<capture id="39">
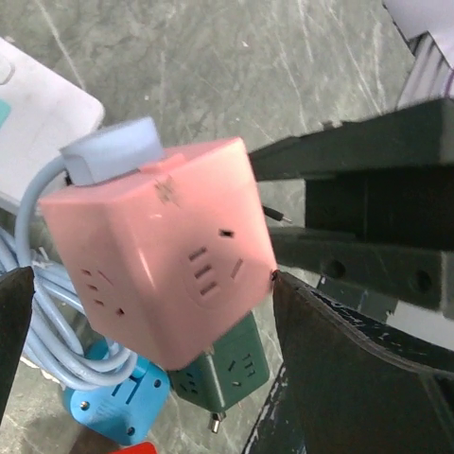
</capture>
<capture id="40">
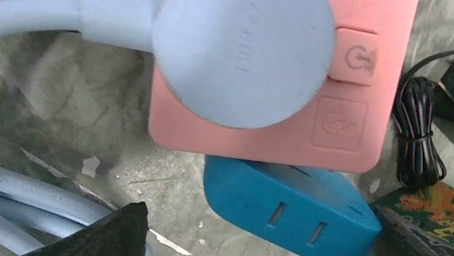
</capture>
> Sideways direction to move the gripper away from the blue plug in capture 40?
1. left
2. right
1. left
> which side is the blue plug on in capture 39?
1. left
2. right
1. left
